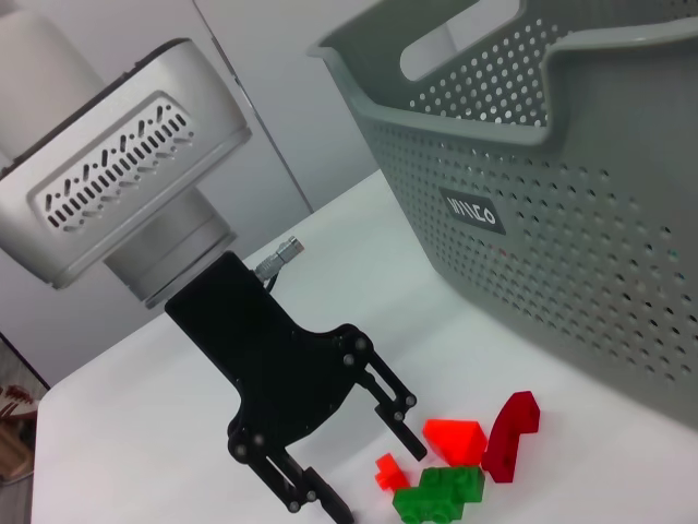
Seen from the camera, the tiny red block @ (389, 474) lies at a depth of 35.7 cm.
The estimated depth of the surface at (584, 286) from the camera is 30.0 cm.
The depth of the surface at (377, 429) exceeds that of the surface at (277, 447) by 8.0 cm.
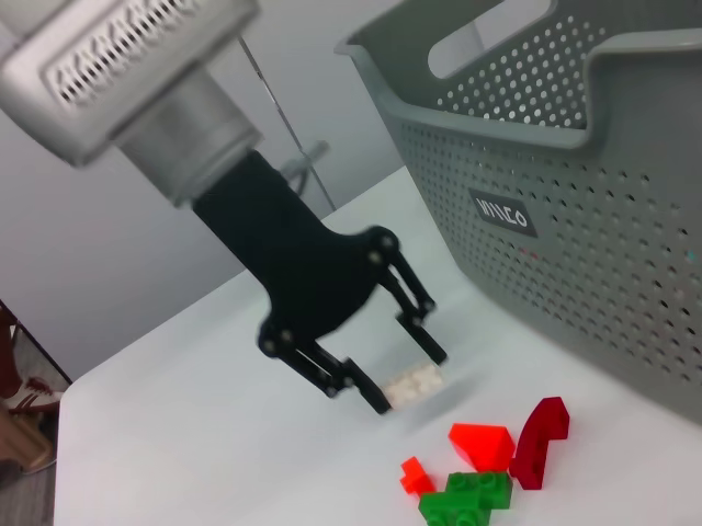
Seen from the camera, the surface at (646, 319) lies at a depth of 29.1 cm.
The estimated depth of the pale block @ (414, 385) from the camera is 41.0 cm.
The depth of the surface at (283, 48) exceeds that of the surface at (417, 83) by 27.3 cm.
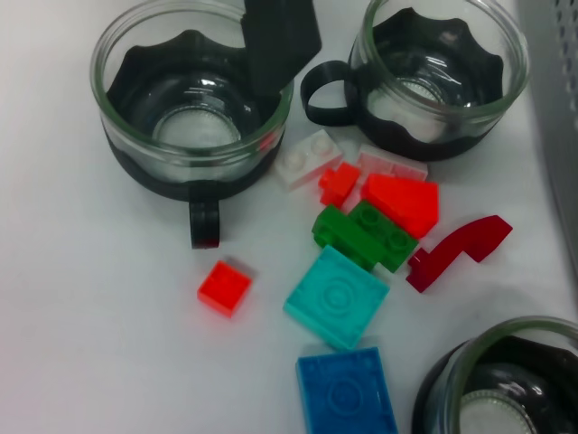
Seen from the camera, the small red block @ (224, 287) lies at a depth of 21.0 cm.
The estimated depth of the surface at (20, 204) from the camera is 22.3 cm.
